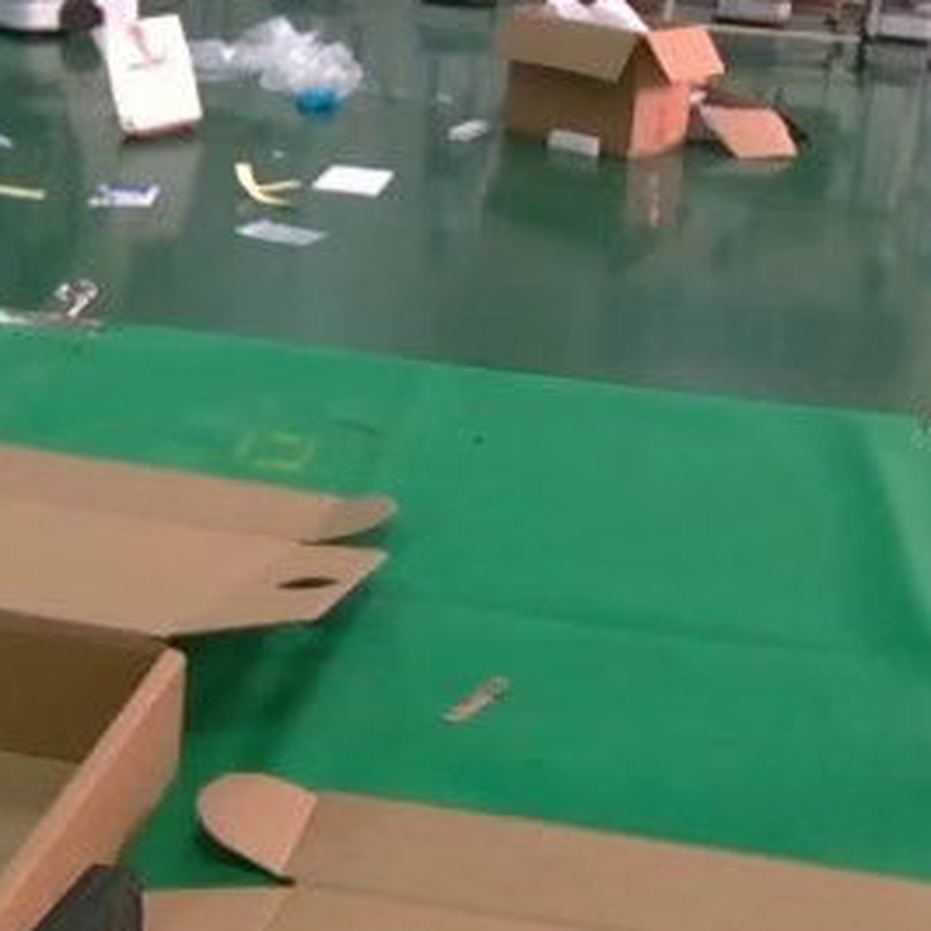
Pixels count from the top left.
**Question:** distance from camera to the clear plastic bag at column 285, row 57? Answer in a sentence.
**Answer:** The camera sees the clear plastic bag at column 285, row 57 at a depth of 509.4cm.

